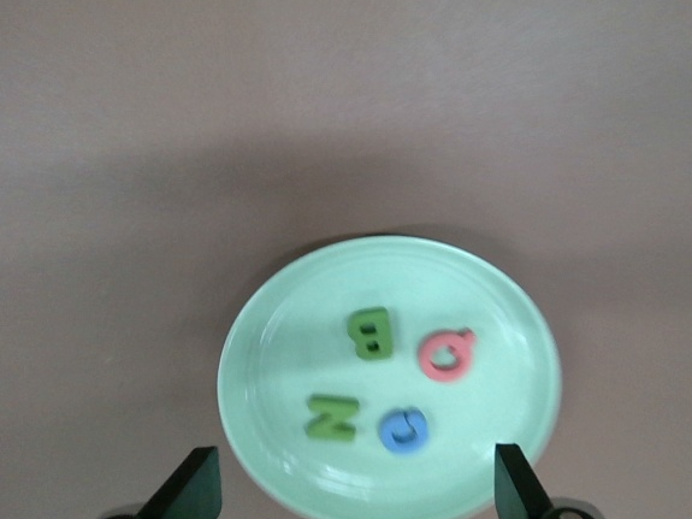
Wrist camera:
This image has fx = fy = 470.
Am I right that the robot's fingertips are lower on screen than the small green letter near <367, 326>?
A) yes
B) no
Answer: A
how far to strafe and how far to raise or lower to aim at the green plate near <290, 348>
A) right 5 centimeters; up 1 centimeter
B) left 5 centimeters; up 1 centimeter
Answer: B
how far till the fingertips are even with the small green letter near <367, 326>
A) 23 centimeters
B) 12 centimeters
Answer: B
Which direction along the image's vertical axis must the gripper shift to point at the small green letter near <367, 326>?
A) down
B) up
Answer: B
